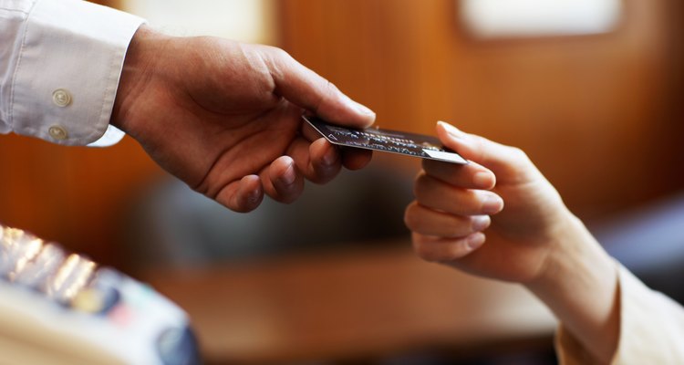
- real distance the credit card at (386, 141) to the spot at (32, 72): 191 mm
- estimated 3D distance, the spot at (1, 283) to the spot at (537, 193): 295 mm
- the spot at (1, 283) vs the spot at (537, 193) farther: The spot at (537, 193)
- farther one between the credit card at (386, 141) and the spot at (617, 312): The spot at (617, 312)
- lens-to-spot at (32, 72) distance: 604 mm
